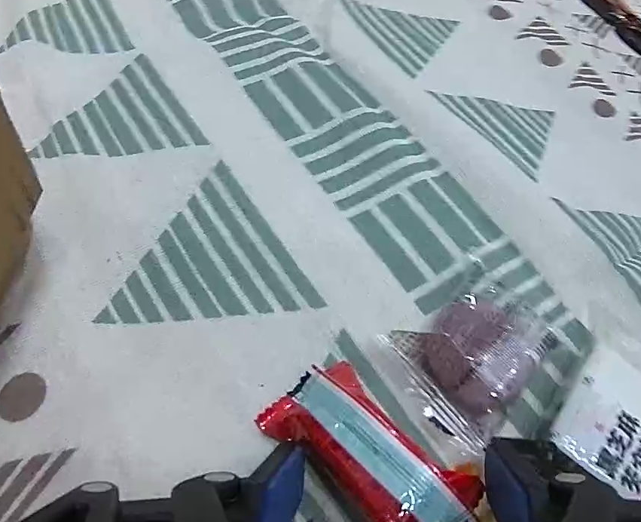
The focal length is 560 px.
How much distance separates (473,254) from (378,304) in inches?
1.80

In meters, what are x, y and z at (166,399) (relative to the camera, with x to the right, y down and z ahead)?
(-0.046, 0.039, 0.157)

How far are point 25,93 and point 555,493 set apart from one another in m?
0.247

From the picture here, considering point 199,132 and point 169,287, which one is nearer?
point 169,287

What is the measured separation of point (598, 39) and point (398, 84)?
187 mm

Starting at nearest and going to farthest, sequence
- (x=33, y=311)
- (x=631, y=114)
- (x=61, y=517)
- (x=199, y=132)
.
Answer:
(x=61, y=517) → (x=33, y=311) → (x=199, y=132) → (x=631, y=114)

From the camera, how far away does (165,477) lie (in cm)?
14.2

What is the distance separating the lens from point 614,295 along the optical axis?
0.665 ft

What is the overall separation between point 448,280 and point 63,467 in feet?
0.468

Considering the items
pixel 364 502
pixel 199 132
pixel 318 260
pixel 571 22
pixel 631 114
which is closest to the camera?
pixel 364 502

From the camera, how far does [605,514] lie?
3.00 inches

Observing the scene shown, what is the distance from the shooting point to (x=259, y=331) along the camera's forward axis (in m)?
0.176

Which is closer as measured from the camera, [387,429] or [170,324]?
[387,429]

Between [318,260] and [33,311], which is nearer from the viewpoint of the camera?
[33,311]

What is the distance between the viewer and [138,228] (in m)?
0.190

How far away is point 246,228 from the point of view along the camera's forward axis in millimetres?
197

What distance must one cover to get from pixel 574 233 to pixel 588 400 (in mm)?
89

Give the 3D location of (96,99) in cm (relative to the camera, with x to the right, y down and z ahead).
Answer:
(-9.8, -7.1, 22.2)

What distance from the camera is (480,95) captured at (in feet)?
0.868

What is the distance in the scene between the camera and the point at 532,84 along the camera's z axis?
0.281m

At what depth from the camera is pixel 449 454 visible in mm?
158

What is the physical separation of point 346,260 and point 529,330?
0.067m

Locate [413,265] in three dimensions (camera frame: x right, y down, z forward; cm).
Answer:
(3.3, 0.1, 20.0)
